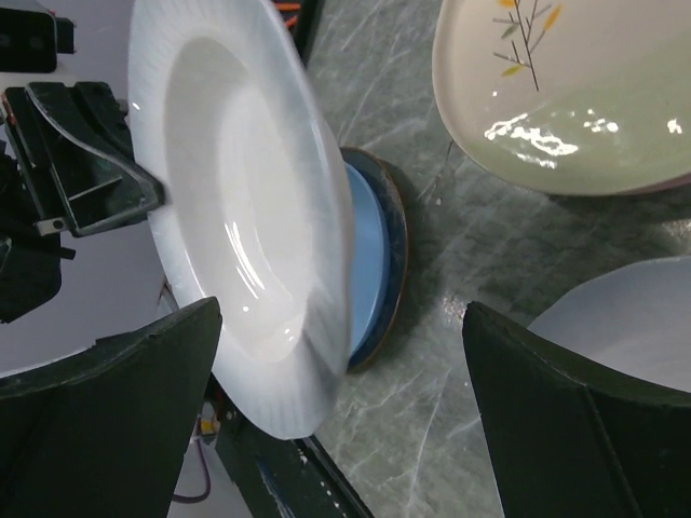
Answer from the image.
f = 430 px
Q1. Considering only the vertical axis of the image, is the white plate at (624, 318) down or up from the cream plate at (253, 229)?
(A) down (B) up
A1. A

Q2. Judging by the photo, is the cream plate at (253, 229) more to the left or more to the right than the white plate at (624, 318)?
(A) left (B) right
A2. A

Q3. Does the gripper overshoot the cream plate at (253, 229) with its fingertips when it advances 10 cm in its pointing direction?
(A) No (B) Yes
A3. B

